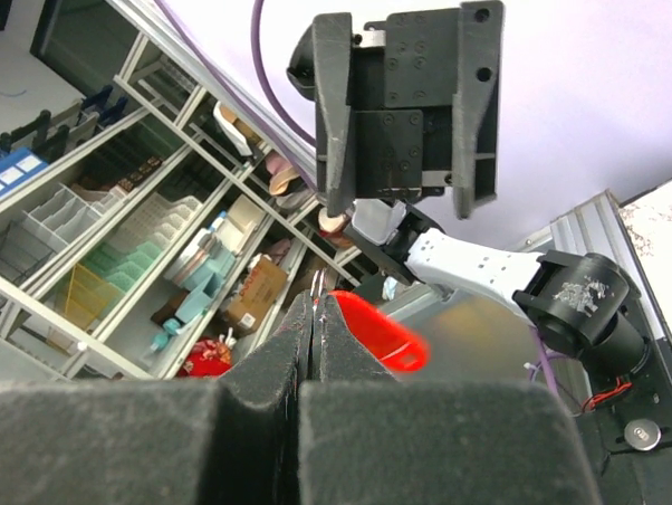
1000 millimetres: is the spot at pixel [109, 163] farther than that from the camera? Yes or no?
Yes
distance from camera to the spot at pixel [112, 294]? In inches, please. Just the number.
73.8
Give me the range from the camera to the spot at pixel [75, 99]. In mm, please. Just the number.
2708
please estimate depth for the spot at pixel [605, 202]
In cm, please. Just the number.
64.1
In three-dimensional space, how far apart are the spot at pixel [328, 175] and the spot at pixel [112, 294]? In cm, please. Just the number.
194.8
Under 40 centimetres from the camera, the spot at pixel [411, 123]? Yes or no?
Yes
